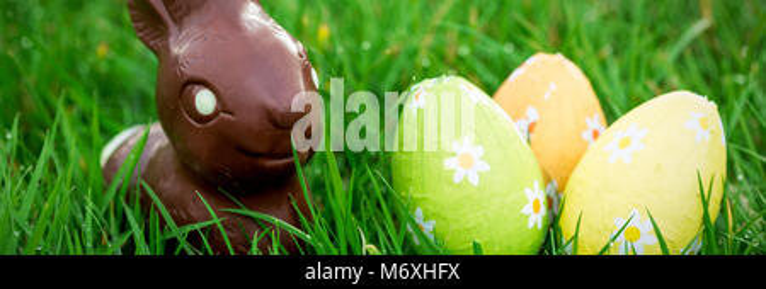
1. Would the pale yellow easter egg near <649, 179> make it through a 2 centimeters-wide passage?
Options: No | Yes
No
2. the green easter egg near <468, 170> broader than 1.7 centimeters
Options: Yes | No
Yes
3. Report the longest visible dimension of the pale yellow easter egg near <649, 179>.
Options: 11.4 centimeters | 6.3 centimeters
6.3 centimeters
4. Determine the length of the green easter egg near <468, 170>.
Options: 6.2 centimeters | 13.5 centimeters
6.2 centimeters
